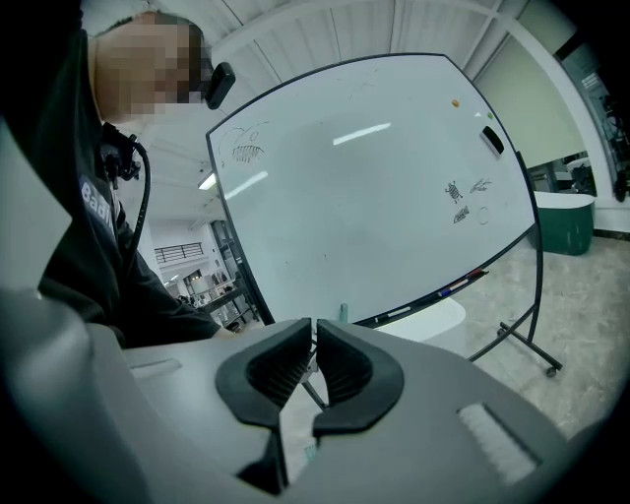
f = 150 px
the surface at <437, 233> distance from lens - 363mm
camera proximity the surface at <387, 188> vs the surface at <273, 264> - the surface at <387, 188>
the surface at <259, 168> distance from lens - 438mm
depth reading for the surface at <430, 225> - 365mm
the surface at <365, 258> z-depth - 406mm
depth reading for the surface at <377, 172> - 380mm
